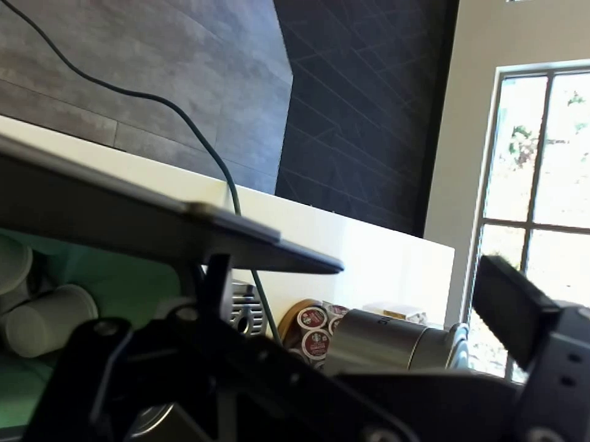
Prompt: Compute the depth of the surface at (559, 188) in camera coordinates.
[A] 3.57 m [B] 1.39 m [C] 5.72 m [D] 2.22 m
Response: [A]

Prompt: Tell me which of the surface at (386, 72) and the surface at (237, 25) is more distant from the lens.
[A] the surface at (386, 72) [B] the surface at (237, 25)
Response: [A]

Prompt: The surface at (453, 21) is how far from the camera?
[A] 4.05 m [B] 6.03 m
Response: [A]

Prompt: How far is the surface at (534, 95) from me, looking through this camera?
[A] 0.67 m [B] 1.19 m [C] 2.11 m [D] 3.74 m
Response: [D]

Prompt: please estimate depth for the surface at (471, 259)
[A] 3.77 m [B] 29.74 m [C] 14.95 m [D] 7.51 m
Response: [A]

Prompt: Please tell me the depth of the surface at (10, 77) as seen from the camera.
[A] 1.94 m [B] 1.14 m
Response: [B]

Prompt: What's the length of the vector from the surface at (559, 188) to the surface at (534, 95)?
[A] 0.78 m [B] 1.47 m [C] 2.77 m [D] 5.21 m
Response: [A]

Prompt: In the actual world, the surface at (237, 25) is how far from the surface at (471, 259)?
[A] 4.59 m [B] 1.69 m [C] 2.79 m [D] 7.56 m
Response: [C]

